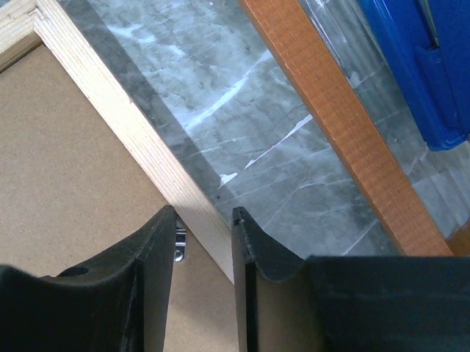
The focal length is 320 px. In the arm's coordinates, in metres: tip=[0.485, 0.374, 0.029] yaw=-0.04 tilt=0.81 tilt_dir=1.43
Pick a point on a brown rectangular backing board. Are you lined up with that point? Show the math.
Brown rectangular backing board: pixel (29, 191)
Where the gripper would land, going straight down: (205, 214)
Error right in the picture ≈ -0.079 m
Error up in the picture ≈ 0.011 m
Picture right, in the arm's axes = (cos(yaw), sin(yaw)) = (cos(-0.04), sin(-0.04)) = (0.999, -0.040)
Picture up, in the arm's axes = (-sin(yaw), cos(yaw)) = (0.040, 0.999)
Move = error right × picture right + error up × picture up = -0.079 × (0.999, -0.040) + 0.011 × (0.040, 0.999) = (-0.078, 0.014) m
Goal = tip + move = (0.485, 0.374) + (-0.078, 0.014) = (0.407, 0.388) m
Length of the move = √((-0.078)² + 0.014²) = 0.079 m
Lined up (within 0.02 m)? 0.079 ≥ 0.02, so no
